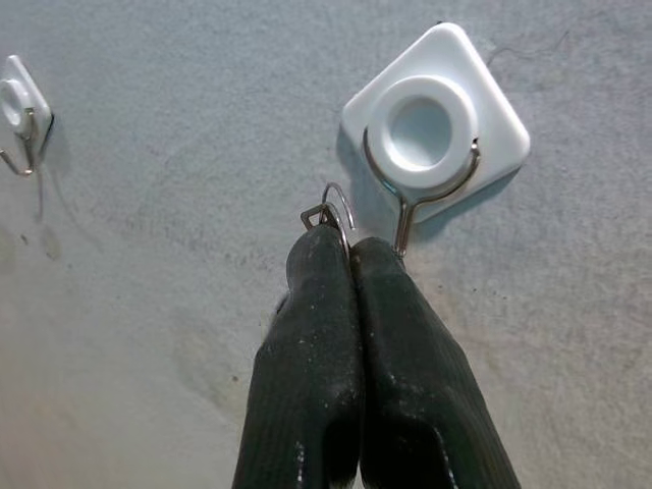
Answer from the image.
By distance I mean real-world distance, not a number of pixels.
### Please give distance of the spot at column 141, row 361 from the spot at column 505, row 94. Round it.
About 24 centimetres.

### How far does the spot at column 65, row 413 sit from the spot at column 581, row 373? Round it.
About 43 centimetres.

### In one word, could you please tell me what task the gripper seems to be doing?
Hanging

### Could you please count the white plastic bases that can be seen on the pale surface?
There are two white plastic bases.

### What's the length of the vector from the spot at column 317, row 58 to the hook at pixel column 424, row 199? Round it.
About 5 centimetres.

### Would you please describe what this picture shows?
Two dark gripper fingers hold a small metal item near a white wall hook on a pale grey surface, with another white hook partly visible at the left.

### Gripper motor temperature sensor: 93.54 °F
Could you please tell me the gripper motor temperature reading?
The gripper motor temperature reading is 93.54 °F.

